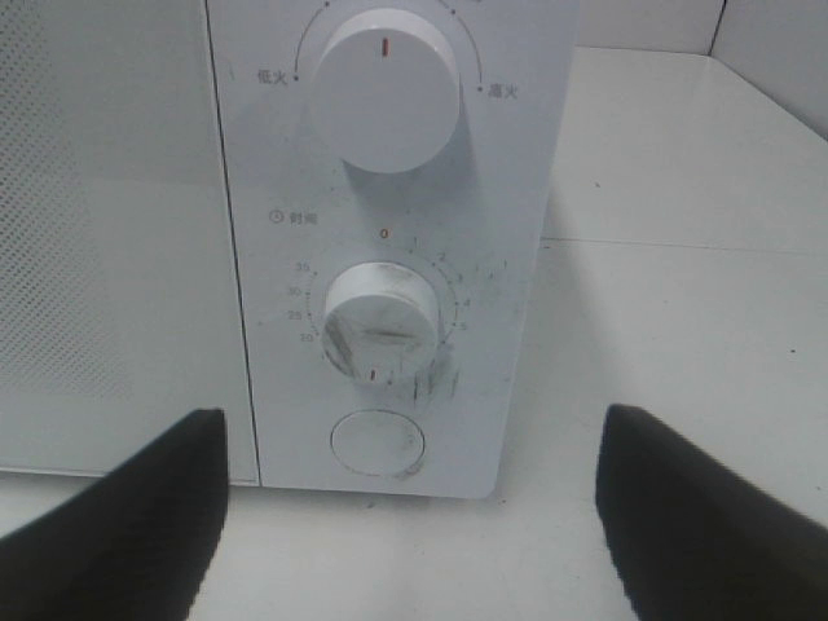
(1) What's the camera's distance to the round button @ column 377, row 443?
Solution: 24.6 centimetres
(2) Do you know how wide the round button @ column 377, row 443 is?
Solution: 3.5 centimetres
